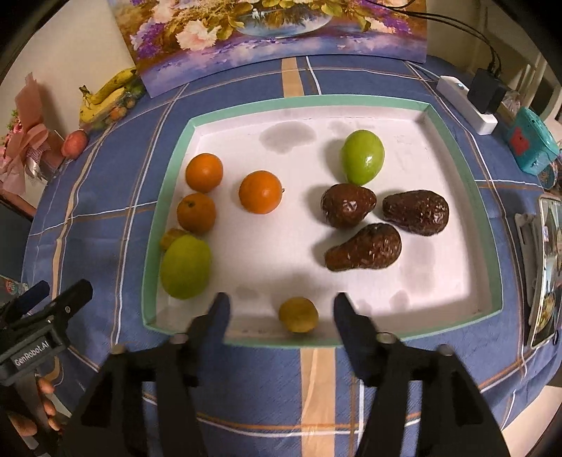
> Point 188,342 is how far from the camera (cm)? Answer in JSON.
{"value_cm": 7.2}
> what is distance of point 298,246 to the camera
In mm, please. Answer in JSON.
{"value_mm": 167}
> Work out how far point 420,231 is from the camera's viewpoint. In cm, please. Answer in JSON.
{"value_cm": 13.8}
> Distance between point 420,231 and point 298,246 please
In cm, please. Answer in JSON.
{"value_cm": 9.8}
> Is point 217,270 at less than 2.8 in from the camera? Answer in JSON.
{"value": false}
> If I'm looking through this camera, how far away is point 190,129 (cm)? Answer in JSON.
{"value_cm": 21.3}
